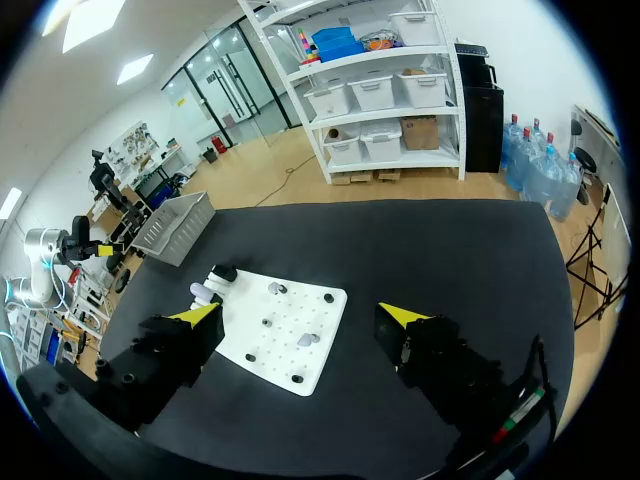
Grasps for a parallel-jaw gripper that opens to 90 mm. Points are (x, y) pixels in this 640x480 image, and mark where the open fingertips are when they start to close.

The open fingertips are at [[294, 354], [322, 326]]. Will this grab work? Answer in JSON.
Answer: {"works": true}

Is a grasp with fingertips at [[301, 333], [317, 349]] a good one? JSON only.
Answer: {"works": true}

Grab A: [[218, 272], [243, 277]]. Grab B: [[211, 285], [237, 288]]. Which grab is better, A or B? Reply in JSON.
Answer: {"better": "A", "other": "slips"}

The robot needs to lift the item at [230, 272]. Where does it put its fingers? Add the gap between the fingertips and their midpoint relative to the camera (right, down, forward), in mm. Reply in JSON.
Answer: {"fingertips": [[220, 290], [236, 263]], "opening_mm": 66, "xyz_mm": [-157, 87, 397]}

